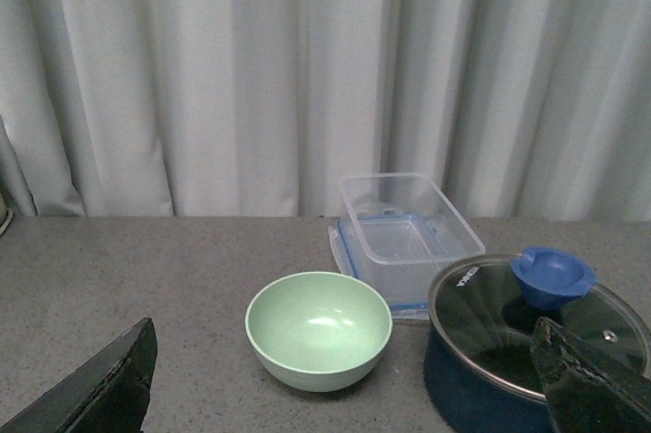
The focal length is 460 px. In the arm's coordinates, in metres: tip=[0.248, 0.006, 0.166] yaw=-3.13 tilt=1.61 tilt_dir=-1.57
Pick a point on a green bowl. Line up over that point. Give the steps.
Green bowl: pixel (319, 330)
Where the gripper would land: below the picture
Gap right in the picture ≈ 0.007 m
Gap up in the picture ≈ 0.288 m
Picture right, in the arm's axes = (cos(yaw), sin(yaw)) = (cos(-3.13), sin(-3.13)) = (-1.000, -0.012)
Picture up, in the arm's axes = (-sin(yaw), cos(yaw)) = (0.012, -1.000)
Move = gap right × picture right + gap up × picture up = 0.007 × (-1.000, -0.012) + 0.288 × (0.012, -1.000) = (-0.004, -0.288) m
New position = tip + move = (0.248, 0.006) + (-0.004, -0.288) = (0.244, -0.282) m
Distance to move = √((-0.004)² + (-0.288)²) = 0.288 m
Lined up before the move (within 0.02 m)? 0.288 ≥ 0.02, so no
